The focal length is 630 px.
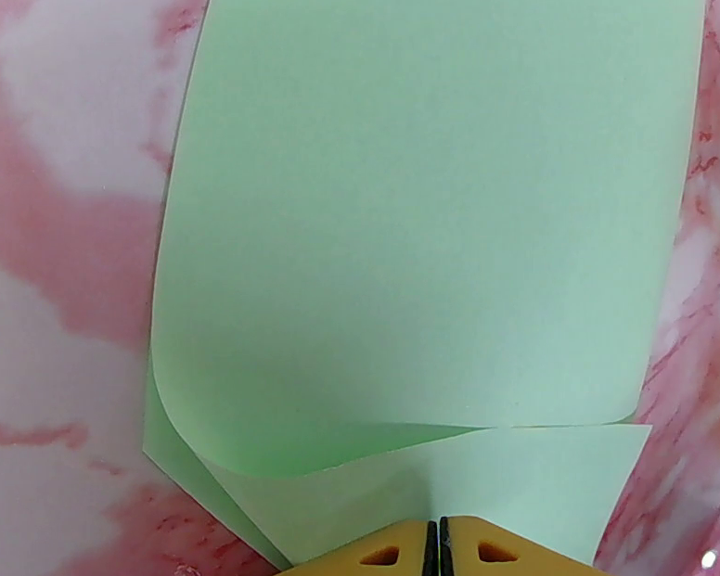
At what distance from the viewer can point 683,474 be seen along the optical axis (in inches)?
6.03

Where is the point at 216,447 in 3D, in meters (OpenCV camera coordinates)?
(-0.018, 0.020, 0.074)

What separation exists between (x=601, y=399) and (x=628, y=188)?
42mm

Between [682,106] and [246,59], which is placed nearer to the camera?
[246,59]

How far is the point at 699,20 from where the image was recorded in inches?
4.58

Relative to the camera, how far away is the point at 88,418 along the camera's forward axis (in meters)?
0.064

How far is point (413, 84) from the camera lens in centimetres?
7.9

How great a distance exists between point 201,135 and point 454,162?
3.7cm

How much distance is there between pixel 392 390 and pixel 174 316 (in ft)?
0.110

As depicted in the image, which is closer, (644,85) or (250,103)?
(250,103)

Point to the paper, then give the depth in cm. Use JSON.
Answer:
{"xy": [431, 124], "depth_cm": 8.2}

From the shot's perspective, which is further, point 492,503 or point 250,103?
point 492,503

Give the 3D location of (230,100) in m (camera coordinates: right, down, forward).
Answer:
(-0.015, -0.020, 0.066)

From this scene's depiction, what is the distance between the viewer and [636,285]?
117 millimetres

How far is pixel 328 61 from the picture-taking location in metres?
0.072

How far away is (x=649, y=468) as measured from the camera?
0.138 metres

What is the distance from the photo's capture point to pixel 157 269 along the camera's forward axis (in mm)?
66
